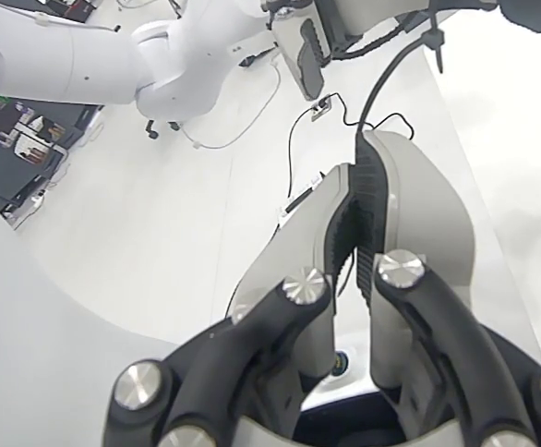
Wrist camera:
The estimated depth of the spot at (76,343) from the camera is 38.4cm.
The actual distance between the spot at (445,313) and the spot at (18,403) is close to 33.4cm.
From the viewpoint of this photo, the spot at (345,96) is 187.4cm away.
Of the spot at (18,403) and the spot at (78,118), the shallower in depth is the spot at (18,403).
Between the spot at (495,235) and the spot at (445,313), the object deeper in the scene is the spot at (495,235).
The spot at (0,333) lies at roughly 32.4cm from the camera.
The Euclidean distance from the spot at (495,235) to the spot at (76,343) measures 38.4cm.
